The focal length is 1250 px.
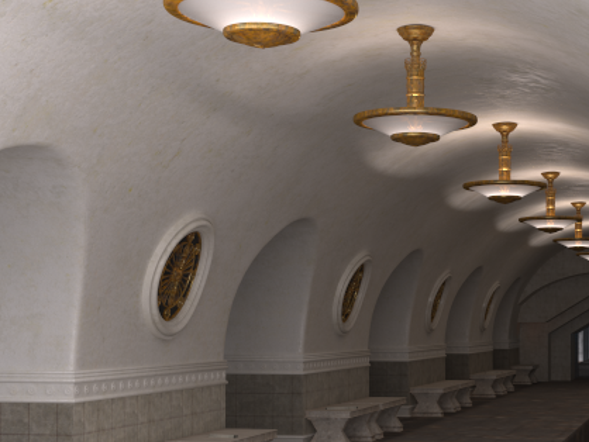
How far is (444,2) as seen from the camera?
30.5 ft

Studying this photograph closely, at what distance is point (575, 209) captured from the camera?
25.2m

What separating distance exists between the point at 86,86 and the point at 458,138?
7408mm

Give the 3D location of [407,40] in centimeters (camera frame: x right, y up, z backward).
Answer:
(92, 146, -1018)

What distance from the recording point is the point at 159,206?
11.1 m

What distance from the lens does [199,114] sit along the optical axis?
10484 mm

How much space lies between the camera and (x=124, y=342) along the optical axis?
36.8 feet

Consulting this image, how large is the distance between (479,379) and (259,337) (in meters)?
12.1

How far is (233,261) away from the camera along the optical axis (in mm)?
13220

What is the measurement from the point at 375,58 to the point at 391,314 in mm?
11232

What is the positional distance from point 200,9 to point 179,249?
18.1ft

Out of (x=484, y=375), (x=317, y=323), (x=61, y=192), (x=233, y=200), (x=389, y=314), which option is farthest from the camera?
(x=484, y=375)

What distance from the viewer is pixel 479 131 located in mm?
15224

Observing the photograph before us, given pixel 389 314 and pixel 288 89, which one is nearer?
pixel 288 89

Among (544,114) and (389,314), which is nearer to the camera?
(544,114)

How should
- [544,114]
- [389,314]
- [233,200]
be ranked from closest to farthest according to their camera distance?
1. [233,200]
2. [544,114]
3. [389,314]

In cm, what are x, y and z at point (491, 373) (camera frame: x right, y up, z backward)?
(443, -346, -2792)

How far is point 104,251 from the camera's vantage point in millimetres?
10542

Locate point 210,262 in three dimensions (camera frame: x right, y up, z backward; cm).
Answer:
(-81, -41, -1240)

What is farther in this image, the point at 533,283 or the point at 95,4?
the point at 533,283

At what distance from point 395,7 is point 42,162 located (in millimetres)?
2848

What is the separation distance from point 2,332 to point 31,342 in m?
0.27

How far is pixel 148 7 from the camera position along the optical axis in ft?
27.6
